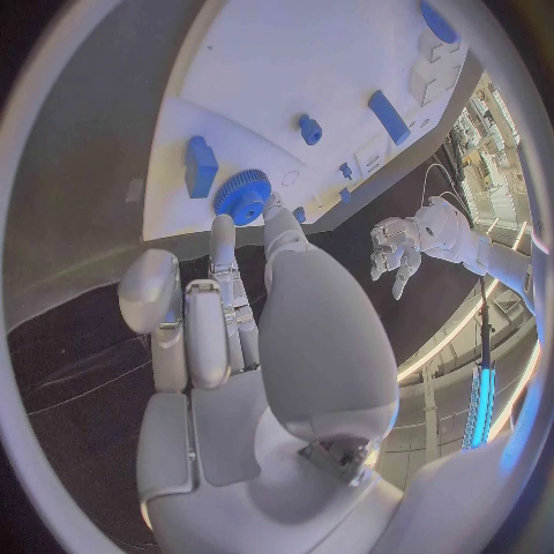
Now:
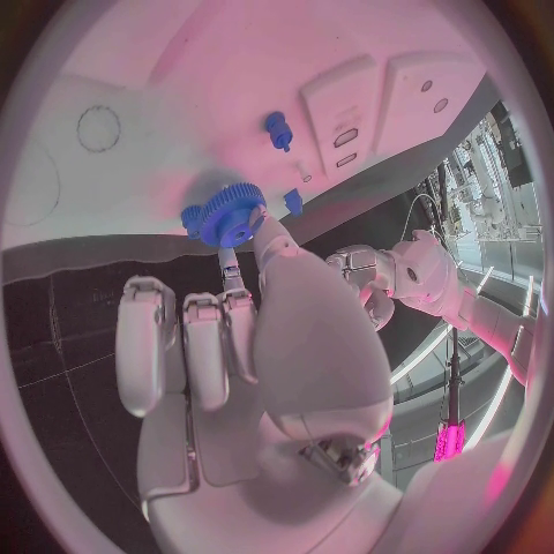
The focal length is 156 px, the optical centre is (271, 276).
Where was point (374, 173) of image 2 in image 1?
[392, 164]
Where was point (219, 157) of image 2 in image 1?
[320, 183]
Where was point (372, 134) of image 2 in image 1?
[386, 152]
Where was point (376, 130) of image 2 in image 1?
[388, 150]
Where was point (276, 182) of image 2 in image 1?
[337, 187]
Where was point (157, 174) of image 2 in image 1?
[296, 193]
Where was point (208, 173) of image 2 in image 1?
[313, 190]
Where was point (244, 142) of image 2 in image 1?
[330, 175]
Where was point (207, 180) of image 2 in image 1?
[311, 193]
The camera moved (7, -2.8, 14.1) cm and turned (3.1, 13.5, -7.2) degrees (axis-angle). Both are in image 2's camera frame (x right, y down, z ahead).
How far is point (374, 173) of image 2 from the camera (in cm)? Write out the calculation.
Match in image 1: (392, 164)
Lens distortion: too large to triangulate
Estimated depth ≈ 21.3 cm
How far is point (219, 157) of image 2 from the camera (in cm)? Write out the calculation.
Match in image 1: (320, 183)
Lens distortion: too large to triangulate
Estimated depth ≈ 9.4 cm
